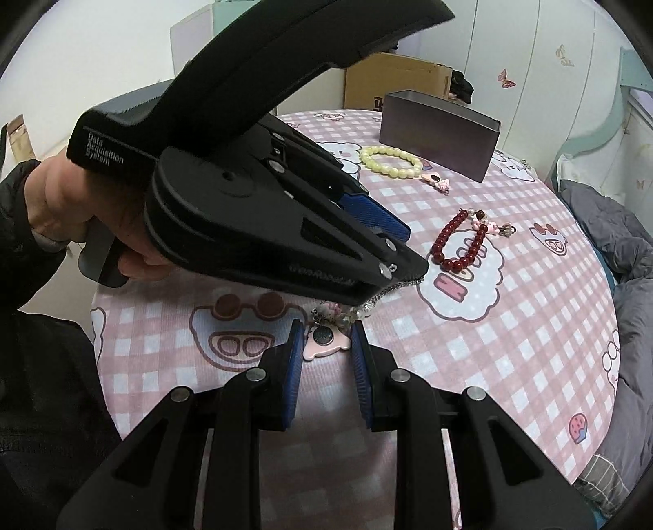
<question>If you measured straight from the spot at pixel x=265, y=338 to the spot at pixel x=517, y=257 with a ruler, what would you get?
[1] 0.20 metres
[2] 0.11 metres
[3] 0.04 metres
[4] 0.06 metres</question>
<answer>1</answer>
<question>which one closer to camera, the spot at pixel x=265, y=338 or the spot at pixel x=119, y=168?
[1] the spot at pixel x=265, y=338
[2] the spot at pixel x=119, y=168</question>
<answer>2</answer>
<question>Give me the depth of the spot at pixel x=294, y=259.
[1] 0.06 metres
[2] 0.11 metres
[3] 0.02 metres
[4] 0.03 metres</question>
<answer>1</answer>
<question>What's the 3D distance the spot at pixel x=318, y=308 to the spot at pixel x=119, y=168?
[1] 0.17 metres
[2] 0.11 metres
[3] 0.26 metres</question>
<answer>2</answer>
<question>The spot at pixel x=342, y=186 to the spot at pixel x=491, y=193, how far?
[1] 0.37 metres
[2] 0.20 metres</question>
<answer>2</answer>
